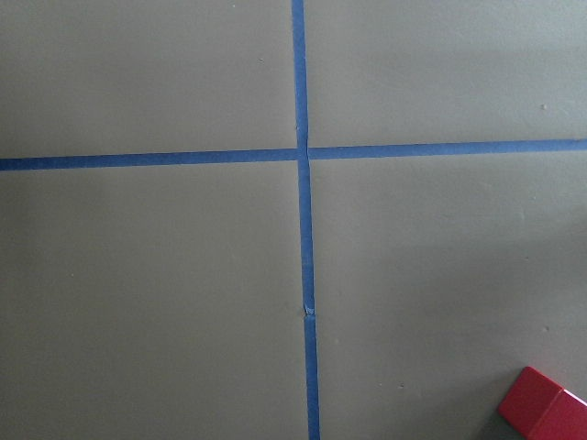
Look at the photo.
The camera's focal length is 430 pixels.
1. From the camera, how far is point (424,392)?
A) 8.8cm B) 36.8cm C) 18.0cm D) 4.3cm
B
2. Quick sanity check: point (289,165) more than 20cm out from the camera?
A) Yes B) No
A
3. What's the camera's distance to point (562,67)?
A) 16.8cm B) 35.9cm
B
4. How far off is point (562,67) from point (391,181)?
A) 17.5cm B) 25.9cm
A
